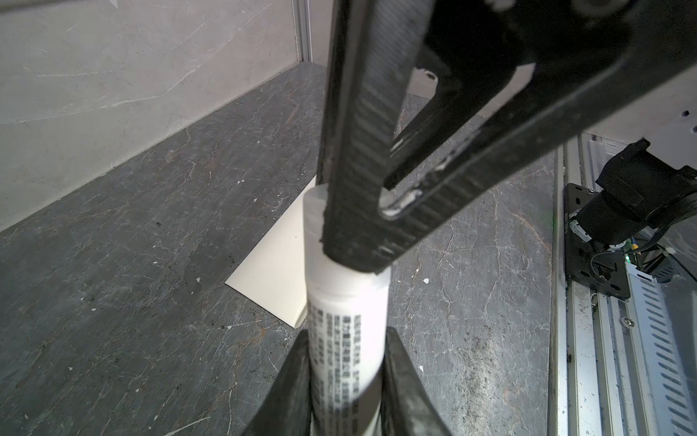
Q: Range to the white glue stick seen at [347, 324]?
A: 6.6 centimeters
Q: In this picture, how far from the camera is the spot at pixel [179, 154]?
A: 46.6 centimeters
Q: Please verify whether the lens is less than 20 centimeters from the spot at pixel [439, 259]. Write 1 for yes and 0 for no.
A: 0
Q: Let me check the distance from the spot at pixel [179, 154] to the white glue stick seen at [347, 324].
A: 52.8 centimeters
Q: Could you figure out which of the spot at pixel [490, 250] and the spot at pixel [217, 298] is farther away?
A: The spot at pixel [490, 250]
